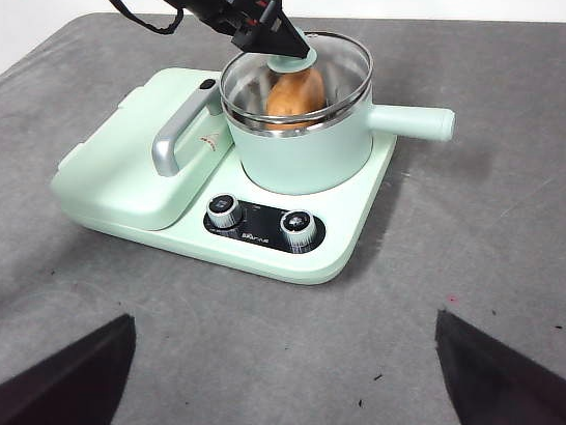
Question: please estimate depth for the spot at (346,288)
I need it in cm.
Answer: about 47.0 cm

Question: What's the 3D distance the spot at (351,332) to the spot at (346,288)? I need it in cm.
Answer: about 4.8 cm

Question: Which one is farther, camera-wise: the spot at (56,56) or the spot at (511,357)?
Answer: the spot at (56,56)

Question: From this vantage point, how far off is the spot at (351,332)? I need it in cm.
Answer: about 43.8 cm

Question: How far does the spot at (333,352) lie from the point of view of this shot? I need it in cm.
Answer: about 42.7 cm

Question: Which is nearest the camera out of the spot at (520,254) and the spot at (535,103)?
Answer: the spot at (520,254)

Question: how far away is the spot at (520,254) from the spot at (56,56)
I need it in cm.
Answer: about 92.6 cm

